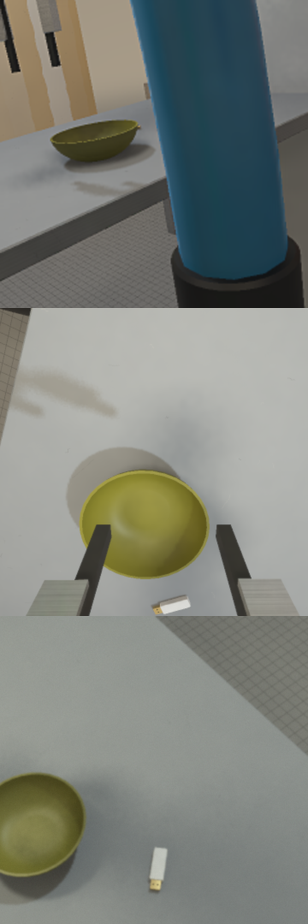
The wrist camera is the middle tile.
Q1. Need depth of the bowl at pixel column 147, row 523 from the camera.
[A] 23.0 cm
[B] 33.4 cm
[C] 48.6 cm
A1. B

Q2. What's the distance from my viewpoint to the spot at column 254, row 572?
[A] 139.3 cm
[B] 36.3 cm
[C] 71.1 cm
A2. B

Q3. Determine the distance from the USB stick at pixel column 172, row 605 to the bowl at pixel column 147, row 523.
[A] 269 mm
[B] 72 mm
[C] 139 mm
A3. C

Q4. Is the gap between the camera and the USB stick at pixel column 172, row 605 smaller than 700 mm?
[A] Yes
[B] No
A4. A

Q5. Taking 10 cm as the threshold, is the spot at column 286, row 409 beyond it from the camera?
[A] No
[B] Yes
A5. B

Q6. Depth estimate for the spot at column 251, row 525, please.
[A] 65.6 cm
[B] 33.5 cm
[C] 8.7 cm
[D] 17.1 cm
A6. B

